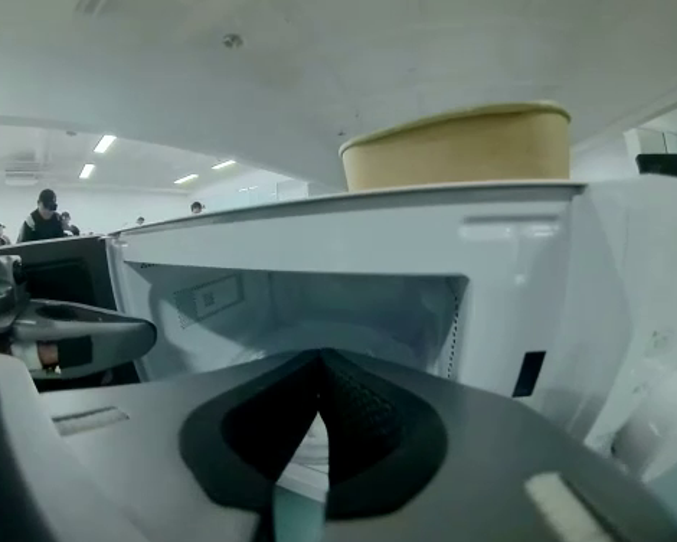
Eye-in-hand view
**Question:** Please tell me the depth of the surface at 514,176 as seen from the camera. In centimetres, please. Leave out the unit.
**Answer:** 10.4

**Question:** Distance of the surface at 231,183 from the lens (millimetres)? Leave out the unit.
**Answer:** 5662

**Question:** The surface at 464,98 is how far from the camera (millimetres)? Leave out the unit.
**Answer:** 3016

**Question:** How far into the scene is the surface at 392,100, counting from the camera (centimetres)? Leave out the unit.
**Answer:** 327.1

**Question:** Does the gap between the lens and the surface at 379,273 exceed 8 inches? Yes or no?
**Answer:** no

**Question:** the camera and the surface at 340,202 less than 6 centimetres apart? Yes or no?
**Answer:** no

